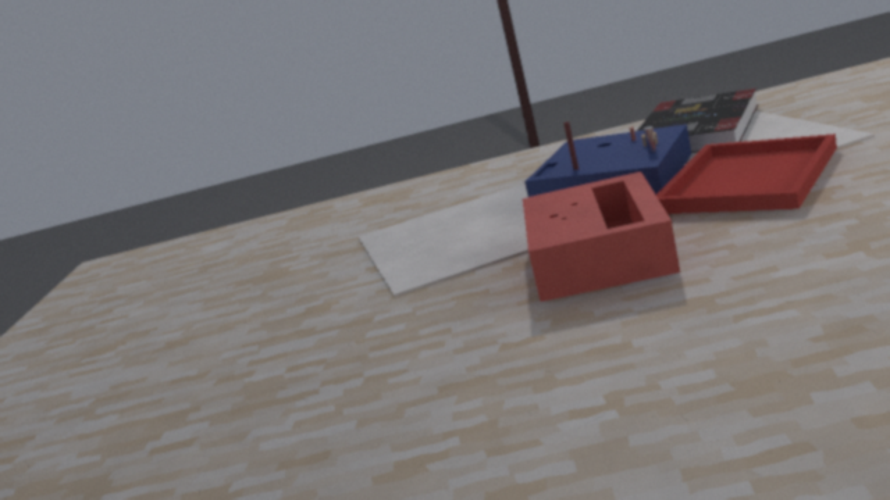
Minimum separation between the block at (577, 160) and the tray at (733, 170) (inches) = 0.2
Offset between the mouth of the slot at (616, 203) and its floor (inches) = 1.5
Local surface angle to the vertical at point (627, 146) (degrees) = 89
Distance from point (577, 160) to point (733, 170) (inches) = 6.5
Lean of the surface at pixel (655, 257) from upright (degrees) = 0
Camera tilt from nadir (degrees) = 71
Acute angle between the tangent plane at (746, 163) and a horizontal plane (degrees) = 0
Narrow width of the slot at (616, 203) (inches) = 1.2
